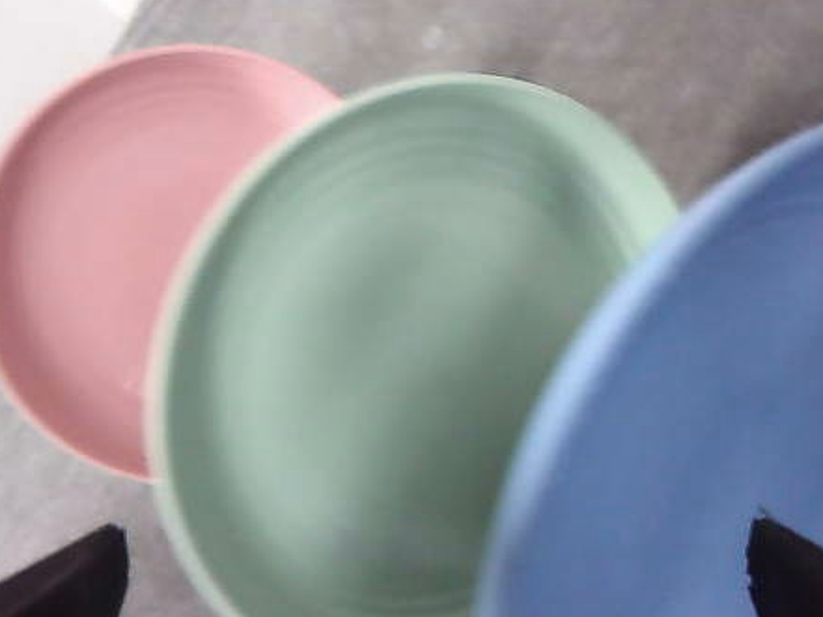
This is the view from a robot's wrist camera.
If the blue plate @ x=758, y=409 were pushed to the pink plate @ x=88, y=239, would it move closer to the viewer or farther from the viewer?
farther
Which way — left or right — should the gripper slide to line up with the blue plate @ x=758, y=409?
right
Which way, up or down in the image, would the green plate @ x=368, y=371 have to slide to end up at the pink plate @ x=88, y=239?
up
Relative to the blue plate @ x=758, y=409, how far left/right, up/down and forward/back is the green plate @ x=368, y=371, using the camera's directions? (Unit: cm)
left 9.2 cm, up 0.5 cm and forward 9.3 cm
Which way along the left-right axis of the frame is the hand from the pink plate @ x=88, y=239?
right
